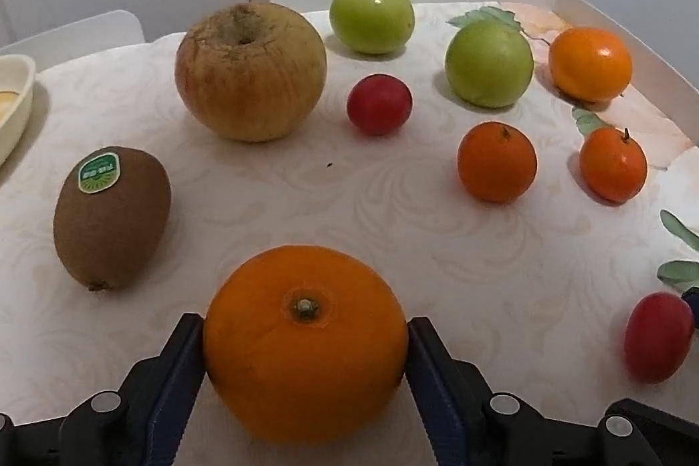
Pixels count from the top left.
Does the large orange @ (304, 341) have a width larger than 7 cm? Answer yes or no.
No.

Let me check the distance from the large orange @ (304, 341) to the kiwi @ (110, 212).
8.7 cm.

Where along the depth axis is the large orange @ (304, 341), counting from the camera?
9.0 cm.

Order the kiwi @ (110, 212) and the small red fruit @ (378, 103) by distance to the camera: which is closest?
The kiwi.

